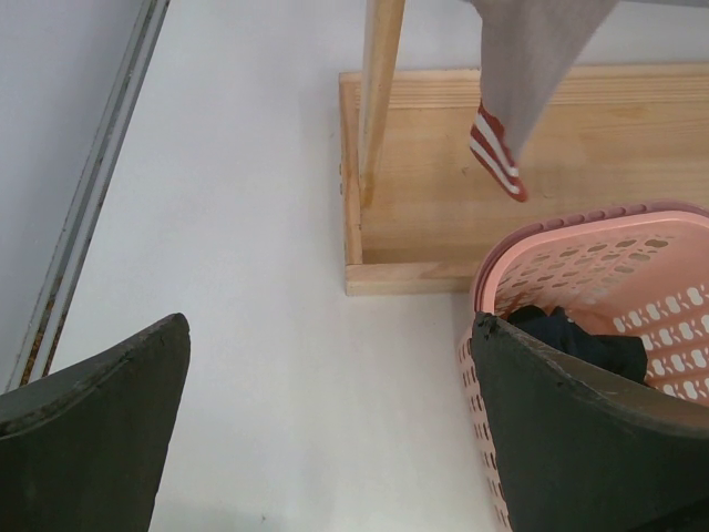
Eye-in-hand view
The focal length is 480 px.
Prompt: Please report the distance between the lens and point column 103, row 369. In mm, please.
Response: ~96 mm

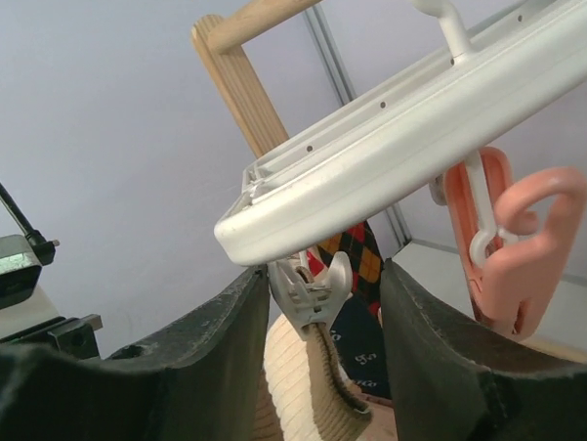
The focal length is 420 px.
Prompt: Please report the distance between the lens and point column 370, row 204. In mm, please.
Response: ~124 mm

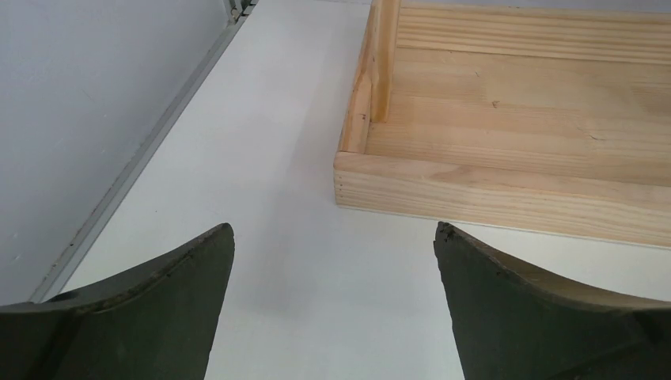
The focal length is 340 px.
Prompt: Please report the distance between the lens and point column 616, row 275. In mm, please.
Response: ~238 mm

